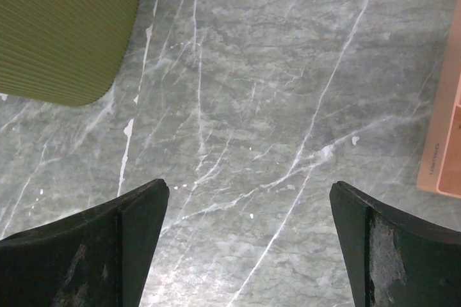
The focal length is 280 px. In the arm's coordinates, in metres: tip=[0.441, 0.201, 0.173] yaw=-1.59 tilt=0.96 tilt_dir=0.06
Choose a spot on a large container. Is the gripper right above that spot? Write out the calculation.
Large container: pixel (55, 41)
Spot straight below the gripper: (271, 181)
Error right in the image ≈ -0.177 m
Error up in the image ≈ 0.121 m
Image right, in the arm's axes = (cos(yaw), sin(yaw)) = (cos(-1.59), sin(-1.59)) = (-0.019, -1.000)
Image up, in the arm's axes = (-sin(yaw), cos(yaw)) = (1.000, -0.019)
Move = error right × image right + error up × image up = -0.177 × (-0.019, -1.000) + 0.121 × (1.000, -0.019) = (0.124, 0.175) m
Target = tip + move = (0.441, 0.201) + (0.124, 0.175) = (0.565, 0.376) m
Distance to move = √(0.124² + 0.175²) = 0.214 m
Lined up (within 0.02 m)? 0.214 ≥ 0.02, so no
